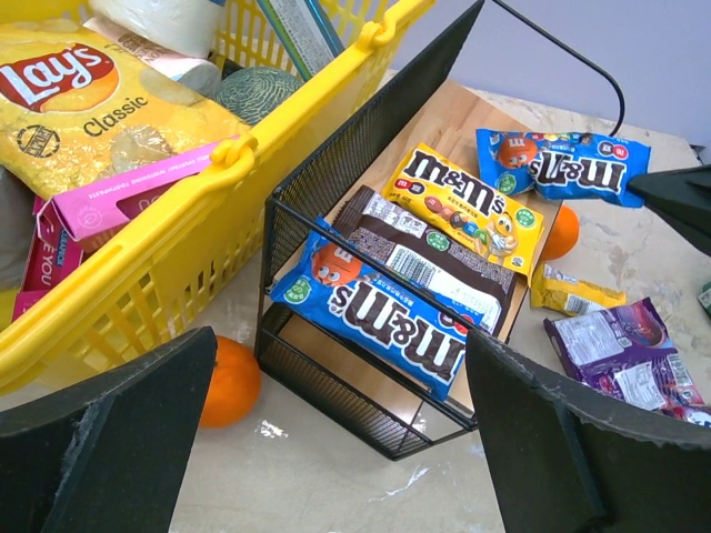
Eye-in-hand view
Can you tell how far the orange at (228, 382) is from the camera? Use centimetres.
Roughly 33 centimetres.
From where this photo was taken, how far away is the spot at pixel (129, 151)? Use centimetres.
Roughly 32 centimetres.
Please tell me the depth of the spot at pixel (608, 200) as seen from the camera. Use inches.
Roughly 13 inches.
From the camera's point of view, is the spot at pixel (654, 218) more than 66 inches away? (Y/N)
N.
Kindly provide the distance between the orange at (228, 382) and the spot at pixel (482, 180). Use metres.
Roughly 0.25 metres.
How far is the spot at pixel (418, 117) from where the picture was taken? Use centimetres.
Roughly 38 centimetres.
